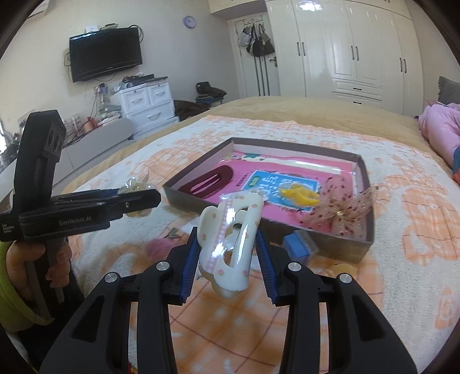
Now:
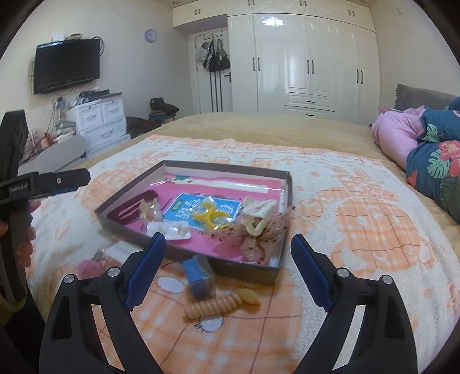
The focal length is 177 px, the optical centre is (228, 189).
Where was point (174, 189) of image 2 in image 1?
[247, 166]
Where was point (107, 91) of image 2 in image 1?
[152, 76]
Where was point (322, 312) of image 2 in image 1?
[399, 290]
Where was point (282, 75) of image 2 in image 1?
[328, 61]
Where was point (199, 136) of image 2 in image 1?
[257, 117]
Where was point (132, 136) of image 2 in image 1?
[181, 118]
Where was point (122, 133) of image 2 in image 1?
[171, 115]
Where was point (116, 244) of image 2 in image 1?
[192, 220]
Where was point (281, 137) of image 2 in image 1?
[338, 122]
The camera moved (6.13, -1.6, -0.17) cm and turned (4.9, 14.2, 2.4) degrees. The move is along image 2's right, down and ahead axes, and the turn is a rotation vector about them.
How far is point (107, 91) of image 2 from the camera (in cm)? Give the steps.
Same point in image 1: (152, 76)
Lens distortion: too large to triangulate
Estimated depth ≈ 124.3 cm
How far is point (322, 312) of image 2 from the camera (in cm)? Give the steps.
Same point in image 1: (399, 290)
Lens distortion: too large to triangulate
Estimated depth ≈ 12.8 cm
